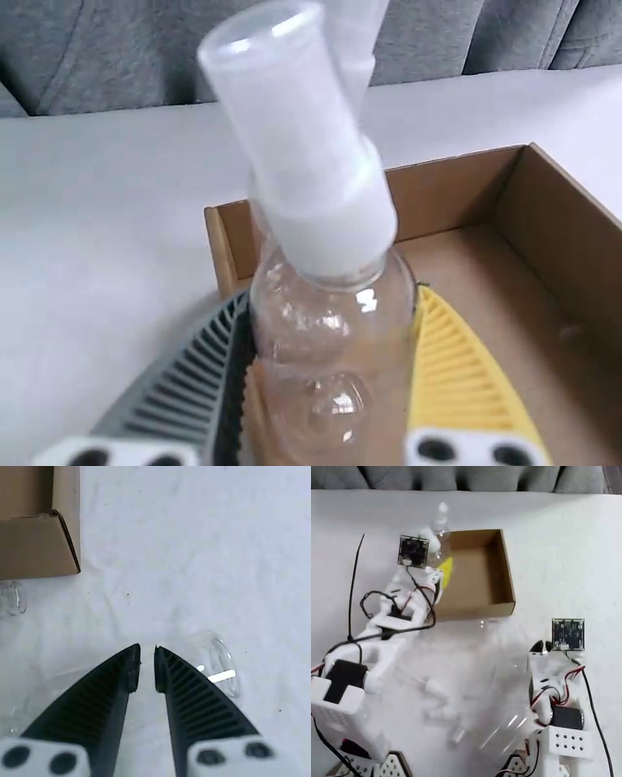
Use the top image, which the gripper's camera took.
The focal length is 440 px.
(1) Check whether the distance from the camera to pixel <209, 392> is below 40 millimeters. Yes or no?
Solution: No
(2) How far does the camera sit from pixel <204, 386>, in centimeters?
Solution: 9 centimeters
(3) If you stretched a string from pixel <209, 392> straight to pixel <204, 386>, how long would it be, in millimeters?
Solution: 2 millimeters
